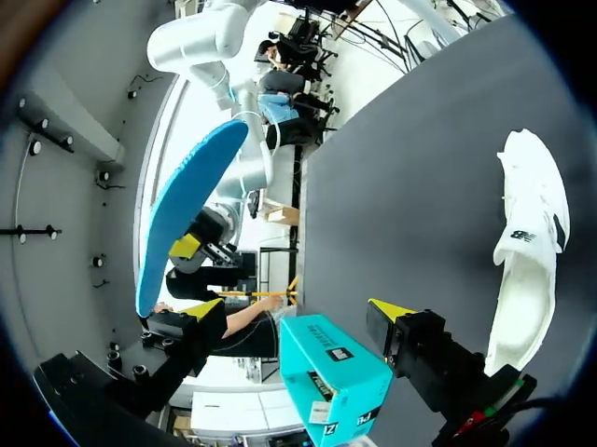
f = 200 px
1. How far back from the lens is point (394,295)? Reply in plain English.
The depth of point (394,295) is 371 millimetres.
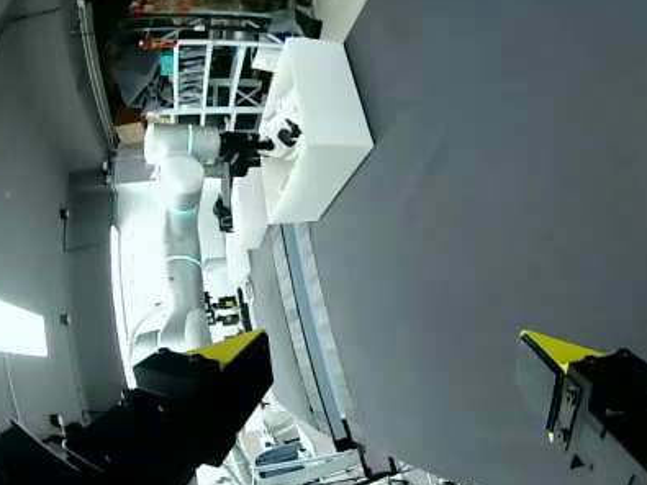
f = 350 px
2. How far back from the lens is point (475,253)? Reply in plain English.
The depth of point (475,253) is 423 millimetres.
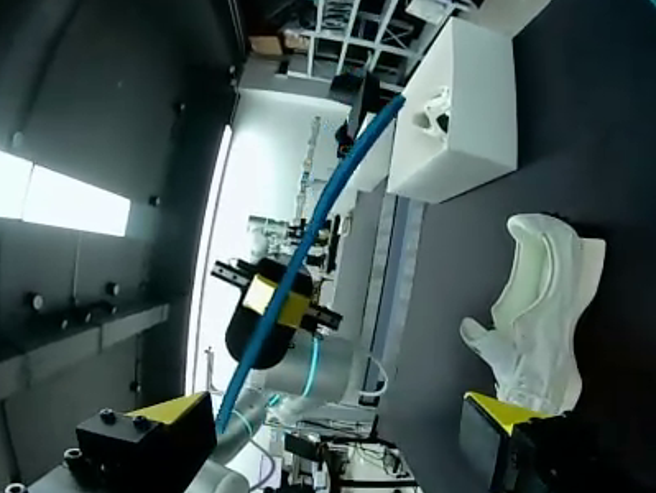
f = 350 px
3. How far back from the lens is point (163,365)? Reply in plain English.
The depth of point (163,365) is 4672 millimetres.
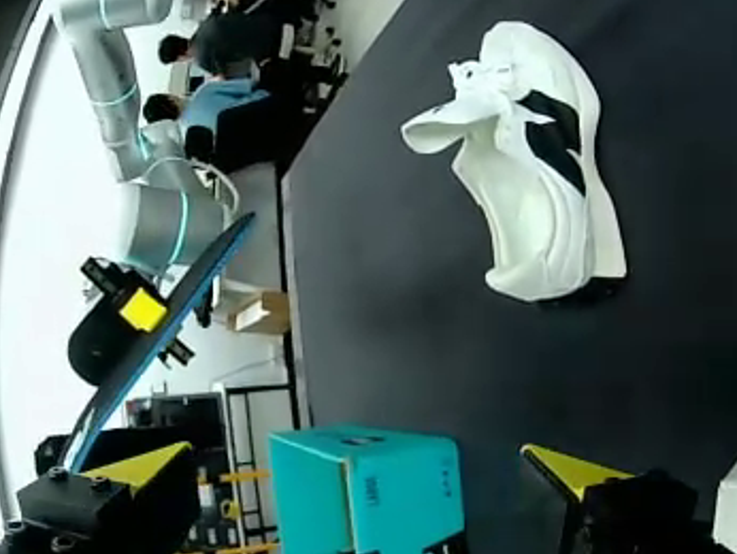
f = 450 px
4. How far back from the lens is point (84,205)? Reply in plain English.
The depth of point (84,205) is 2954 millimetres.
